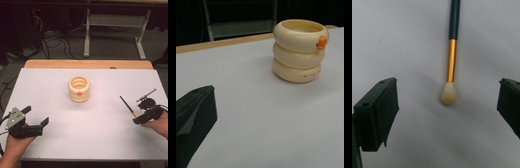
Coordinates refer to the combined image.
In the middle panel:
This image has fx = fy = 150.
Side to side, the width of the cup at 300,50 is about 9.6 centimeters.
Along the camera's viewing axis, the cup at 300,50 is 25.6 centimeters out.
